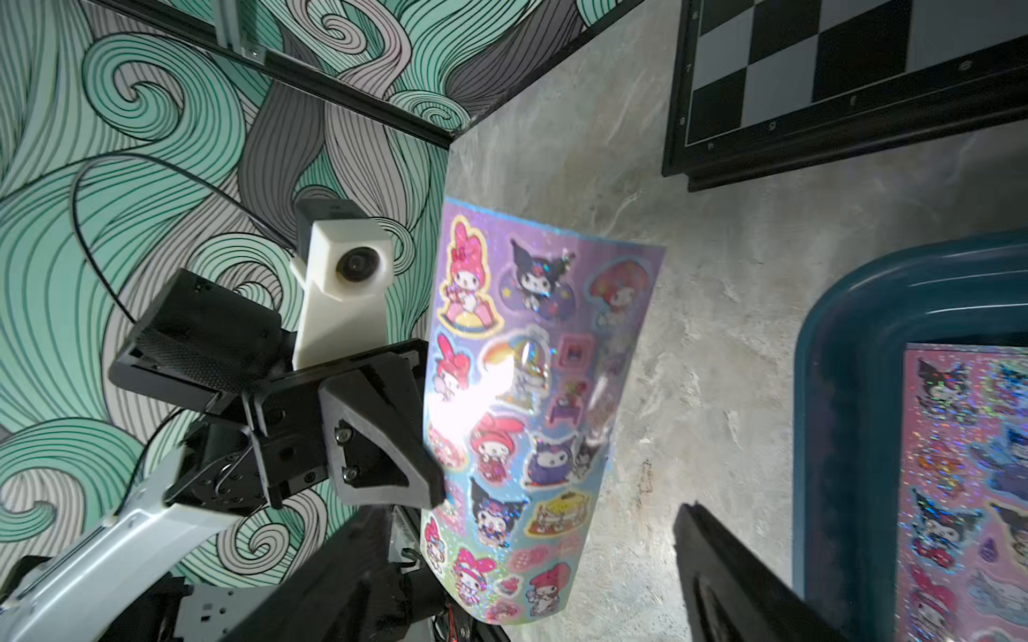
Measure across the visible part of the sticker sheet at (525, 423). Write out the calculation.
Real size ≈ 7.1 cm
Opposite edges: (425, 401), (610, 443)
Size in the image = √((610 − 425)² + (443 − 401)²) = 190 px
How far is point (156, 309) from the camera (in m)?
0.209
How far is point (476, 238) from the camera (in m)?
0.103
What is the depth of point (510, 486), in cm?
13.0
